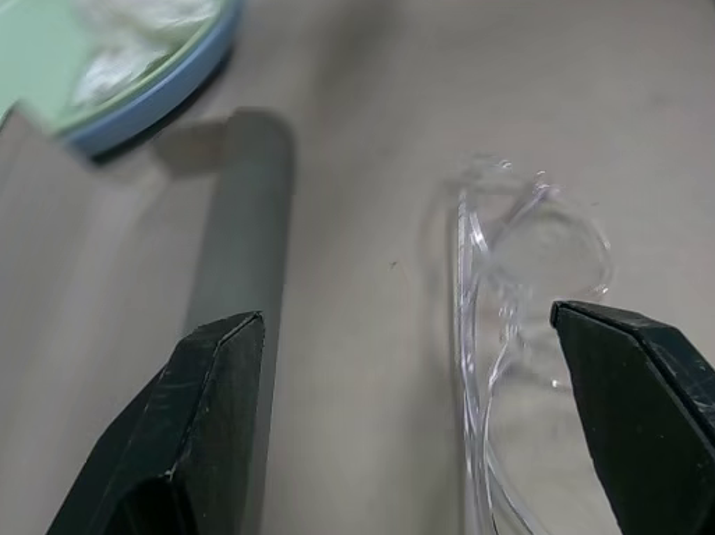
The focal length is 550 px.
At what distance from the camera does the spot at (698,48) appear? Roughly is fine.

8in.

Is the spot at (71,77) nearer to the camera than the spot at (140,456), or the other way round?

The spot at (140,456).

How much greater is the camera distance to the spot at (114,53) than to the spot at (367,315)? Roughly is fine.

4in.

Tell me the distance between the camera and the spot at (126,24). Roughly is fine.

10in.

